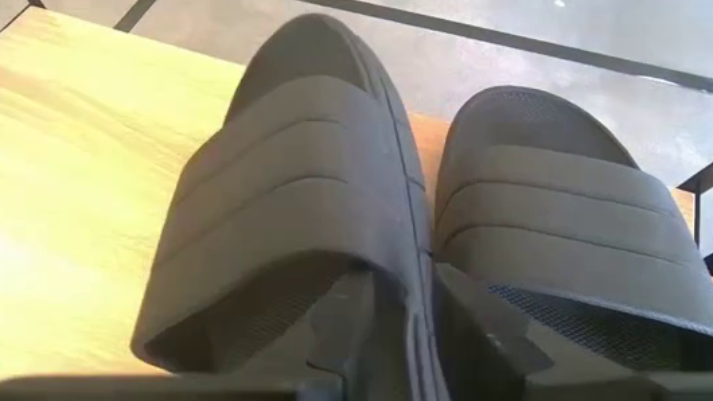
Operator: In the gripper's own coordinates, how far up or down is the black slide at (296, 199) from its approach axis, in cm? Roughly is fine. Leave out the unit. Use signs: + is up.
Robot: 2
Operator: How far does the black slide at (296, 199) lie from the point of view of this shot, in cm? Roughly is fine. Leave out the unit.
Robot: 11
Operator: Is the gripper more to the left than the black slide at (296, 199) is? Write 1 for yes and 0 for no.
Robot: 0
